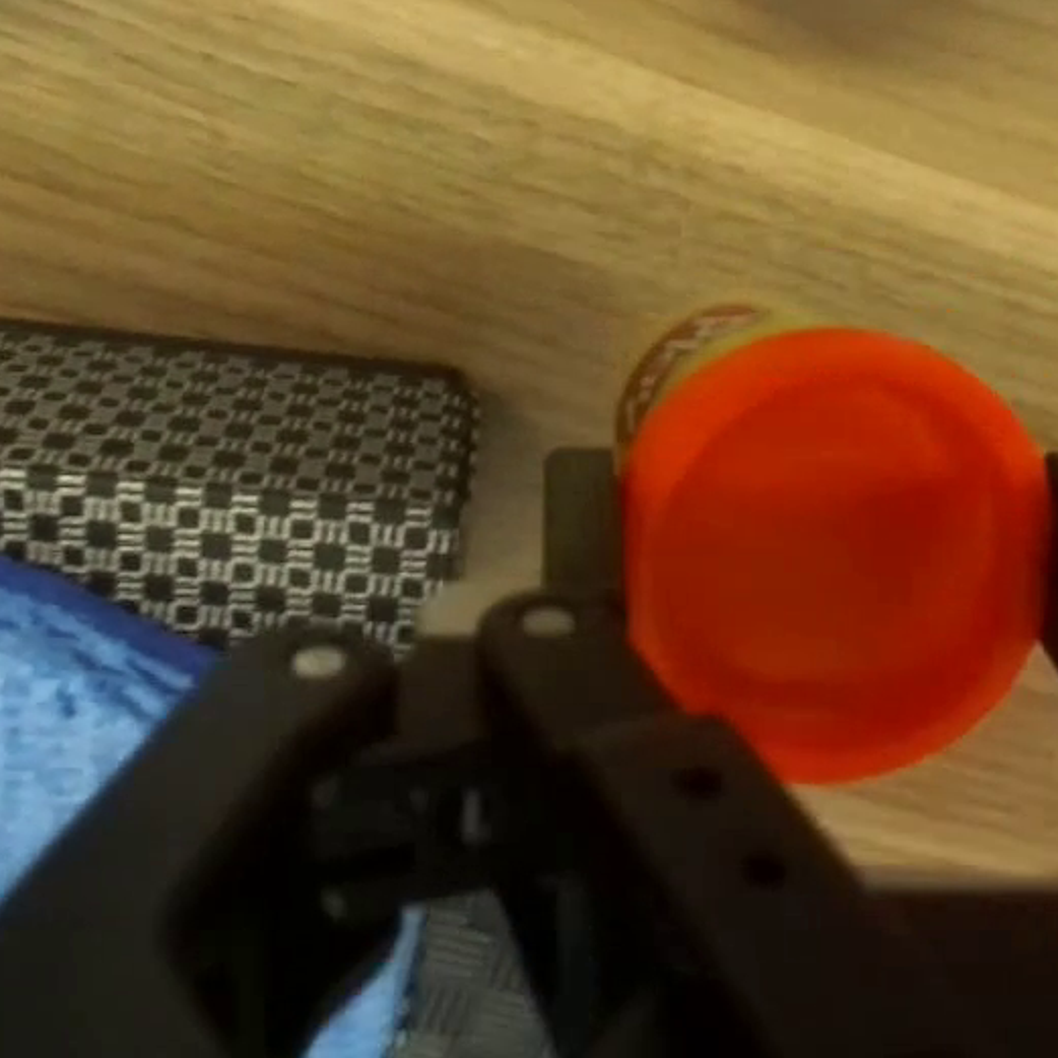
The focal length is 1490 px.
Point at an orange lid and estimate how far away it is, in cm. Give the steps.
Location: (831, 478)
Opposite edges: (830, 329), (846, 779)
Size in the image = sqrt((846 - 830)**2 + (779 - 329)**2) = 450 px
True size ~ 4.9 cm
Distance = focal length * true size / size in the image = 1490 * 4.9 / 450 = 16.2 cm
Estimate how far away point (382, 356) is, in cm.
28.0
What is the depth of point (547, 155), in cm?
26.6
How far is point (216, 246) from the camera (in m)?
0.272
